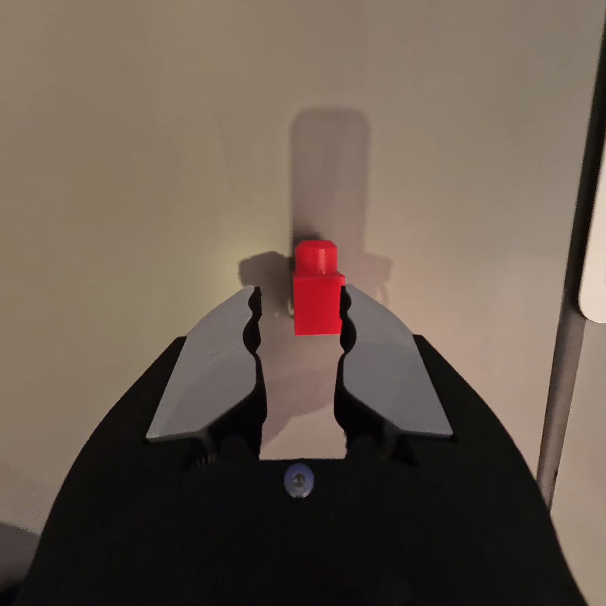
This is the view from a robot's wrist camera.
Which one is more distant from the lens: the beige tabletop at column 131, row 164 or the point at column 456, row 292?
point at column 456, row 292
how far away is the point at column 263, row 357 from the camera in this shot
In cm, please.
19.8
What is the distance between the camera and the upright red single-stud plastic block at column 316, row 301 in cm?
15.5
The point at column 583, row 440 or the point at column 572, row 9, which one's closer?
point at column 572, row 9
how far away is the point at column 220, row 255 from the camera in this shot
In cm, please.
17.4
What's the z-distance of the point at column 414, row 149 from the camera in cm?
16.4
What's the range from the camera to the point at column 70, row 13 in cm?
13.4
What is the true 3D distance from the point at column 414, row 149 to the beige tabletop at column 131, row 164 in cm?
17.7
